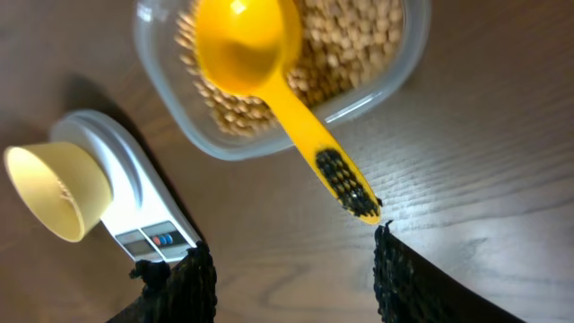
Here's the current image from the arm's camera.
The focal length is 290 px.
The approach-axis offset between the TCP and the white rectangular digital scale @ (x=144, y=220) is 8.9 in.
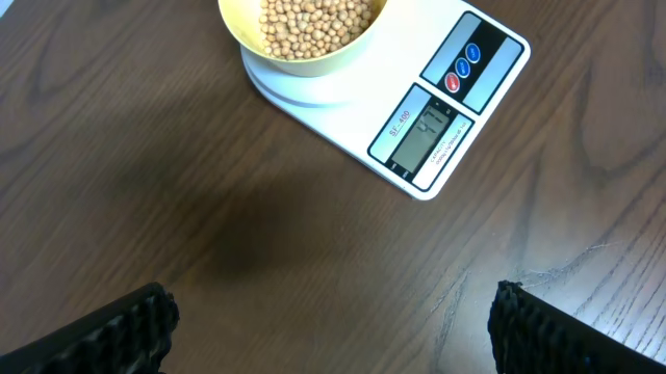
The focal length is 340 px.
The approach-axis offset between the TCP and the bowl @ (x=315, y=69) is 6.8 in.
